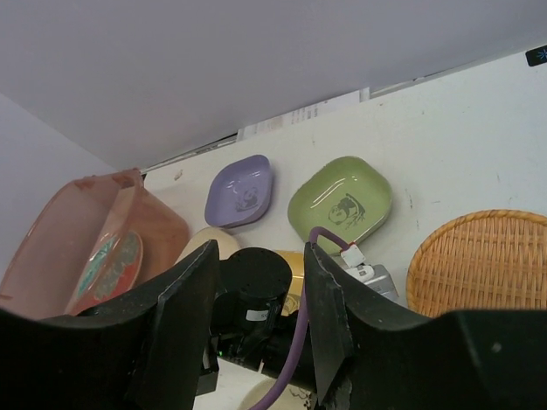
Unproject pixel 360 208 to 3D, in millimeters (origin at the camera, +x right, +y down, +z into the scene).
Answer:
(128, 5, 504)

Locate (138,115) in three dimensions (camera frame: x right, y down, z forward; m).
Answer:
(-0.330, -0.218, 0.838)

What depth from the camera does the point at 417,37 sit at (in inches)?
21.77

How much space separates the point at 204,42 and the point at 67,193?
1.618 feet

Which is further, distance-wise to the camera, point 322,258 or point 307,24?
point 307,24

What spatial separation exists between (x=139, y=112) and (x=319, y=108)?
439mm

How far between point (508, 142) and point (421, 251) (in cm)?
18.6

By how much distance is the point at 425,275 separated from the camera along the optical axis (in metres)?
0.387

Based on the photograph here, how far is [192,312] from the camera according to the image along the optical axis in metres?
0.101

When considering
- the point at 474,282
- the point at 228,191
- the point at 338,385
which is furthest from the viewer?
the point at 228,191

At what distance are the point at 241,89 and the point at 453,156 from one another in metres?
0.441

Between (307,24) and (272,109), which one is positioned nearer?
(307,24)

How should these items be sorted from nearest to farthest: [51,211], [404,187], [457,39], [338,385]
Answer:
1. [338,385]
2. [404,187]
3. [457,39]
4. [51,211]

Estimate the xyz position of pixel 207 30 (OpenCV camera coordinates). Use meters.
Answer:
(-0.118, -0.312, 0.612)

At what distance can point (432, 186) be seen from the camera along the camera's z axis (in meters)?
0.458

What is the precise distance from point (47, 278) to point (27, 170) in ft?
0.904

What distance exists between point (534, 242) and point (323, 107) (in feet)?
1.481

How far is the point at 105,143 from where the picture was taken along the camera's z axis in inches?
37.59

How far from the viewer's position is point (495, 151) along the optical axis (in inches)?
17.08

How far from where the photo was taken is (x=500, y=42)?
531 millimetres

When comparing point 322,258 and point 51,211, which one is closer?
point 322,258

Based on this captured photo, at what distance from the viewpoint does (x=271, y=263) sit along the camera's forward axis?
288 millimetres

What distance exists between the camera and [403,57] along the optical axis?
59.0 cm
